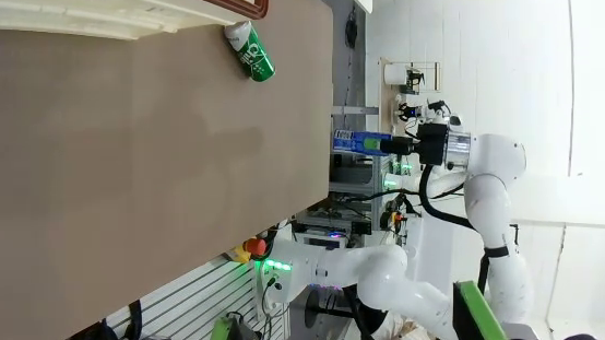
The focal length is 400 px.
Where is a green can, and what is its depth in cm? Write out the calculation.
Location: (249, 50)
Edges: (237, 57), (262, 45)
Span in the image = √((262 − 237)² + (57 − 45)²) = 28 px
Real span ≈ 5.0 cm
Distance from the camera = focal length × real span / span in the image = 400 × 5.0 / 28 = 71.4 cm
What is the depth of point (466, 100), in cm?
403.6
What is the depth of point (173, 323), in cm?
75.7
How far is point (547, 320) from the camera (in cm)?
394.2
